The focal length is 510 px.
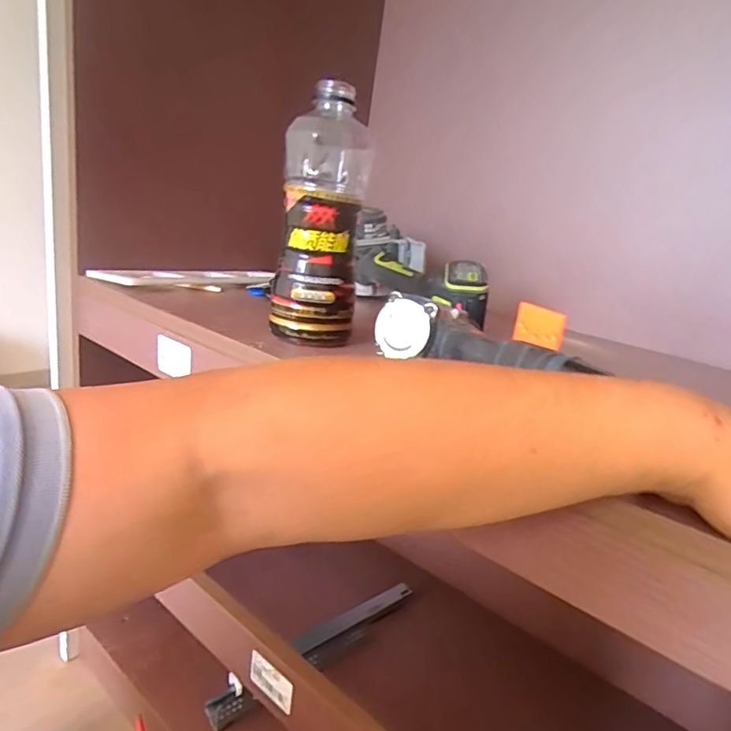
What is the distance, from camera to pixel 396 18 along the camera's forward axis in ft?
3.145

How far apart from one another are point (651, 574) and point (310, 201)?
385 mm

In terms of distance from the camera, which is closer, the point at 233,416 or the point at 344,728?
the point at 233,416

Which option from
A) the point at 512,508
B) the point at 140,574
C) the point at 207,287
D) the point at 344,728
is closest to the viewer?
the point at 140,574

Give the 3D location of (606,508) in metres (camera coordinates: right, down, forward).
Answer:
(0.139, 0.082, 0.292)

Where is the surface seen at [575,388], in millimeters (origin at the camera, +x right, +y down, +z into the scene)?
(103, 11, 250)

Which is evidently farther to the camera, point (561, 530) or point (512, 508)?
point (561, 530)

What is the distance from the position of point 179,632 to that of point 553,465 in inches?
31.44

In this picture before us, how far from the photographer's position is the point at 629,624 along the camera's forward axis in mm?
298

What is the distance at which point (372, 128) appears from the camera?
0.995 metres

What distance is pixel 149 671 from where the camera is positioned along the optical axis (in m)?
0.761

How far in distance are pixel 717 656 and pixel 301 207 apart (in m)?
0.435

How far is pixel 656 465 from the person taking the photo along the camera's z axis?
0.245 meters

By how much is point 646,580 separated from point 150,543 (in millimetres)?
265

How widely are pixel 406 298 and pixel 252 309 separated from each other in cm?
33.4

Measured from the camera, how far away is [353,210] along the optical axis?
1.569ft

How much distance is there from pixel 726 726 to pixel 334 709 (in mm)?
693

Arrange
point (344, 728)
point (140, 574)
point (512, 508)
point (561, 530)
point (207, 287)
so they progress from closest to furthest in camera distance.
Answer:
point (140, 574) < point (512, 508) < point (561, 530) < point (344, 728) < point (207, 287)

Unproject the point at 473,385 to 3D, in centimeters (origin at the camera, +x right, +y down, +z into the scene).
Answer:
(5.4, 1.0, 25.3)

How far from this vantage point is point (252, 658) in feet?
1.775

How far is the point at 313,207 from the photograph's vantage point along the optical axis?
463 mm

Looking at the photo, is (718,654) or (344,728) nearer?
(718,654)

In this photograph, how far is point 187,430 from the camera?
0.730 ft
